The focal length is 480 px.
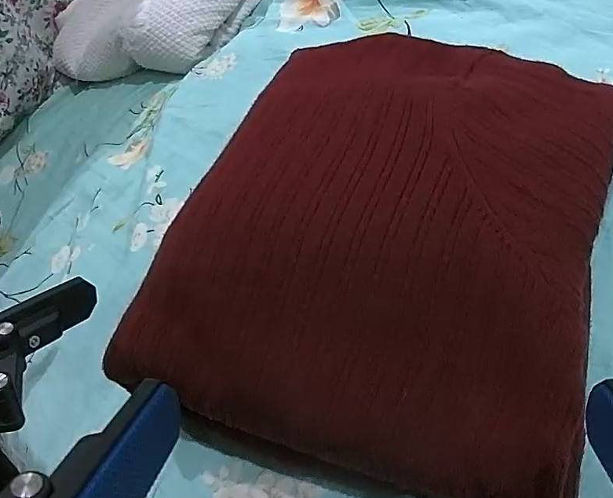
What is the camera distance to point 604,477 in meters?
0.153

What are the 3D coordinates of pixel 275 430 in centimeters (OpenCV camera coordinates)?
(-1.5, 7.5, 19.3)

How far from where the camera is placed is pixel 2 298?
0.398 meters

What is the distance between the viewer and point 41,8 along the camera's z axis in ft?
1.780

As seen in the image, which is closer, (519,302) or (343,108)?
(519,302)

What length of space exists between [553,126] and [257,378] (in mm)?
189

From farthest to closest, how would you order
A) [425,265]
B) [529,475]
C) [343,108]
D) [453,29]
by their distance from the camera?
[453,29] > [343,108] > [425,265] > [529,475]

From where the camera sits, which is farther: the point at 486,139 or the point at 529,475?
the point at 486,139

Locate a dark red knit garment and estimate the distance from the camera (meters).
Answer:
[395,261], 0.198 meters

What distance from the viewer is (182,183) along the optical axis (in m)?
0.380

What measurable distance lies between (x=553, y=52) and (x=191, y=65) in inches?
14.89

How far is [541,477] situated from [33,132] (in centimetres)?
67.1

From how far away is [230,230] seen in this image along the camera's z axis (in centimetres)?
23.1

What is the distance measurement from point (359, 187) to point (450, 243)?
0.168 ft

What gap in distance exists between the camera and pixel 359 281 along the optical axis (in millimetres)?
199

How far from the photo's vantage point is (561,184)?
200 millimetres

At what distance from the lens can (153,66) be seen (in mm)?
534

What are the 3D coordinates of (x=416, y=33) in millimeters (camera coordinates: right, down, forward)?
(91, -189, 386)
